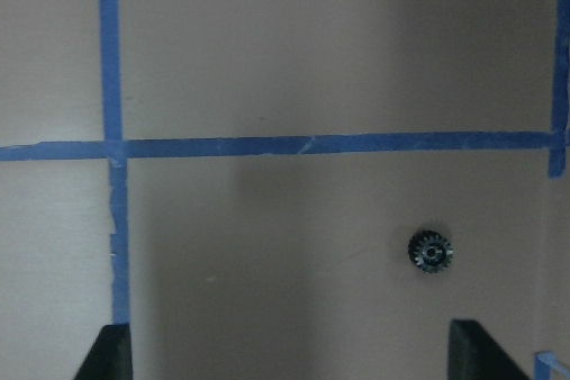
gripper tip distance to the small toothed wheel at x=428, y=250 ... 16 centimetres
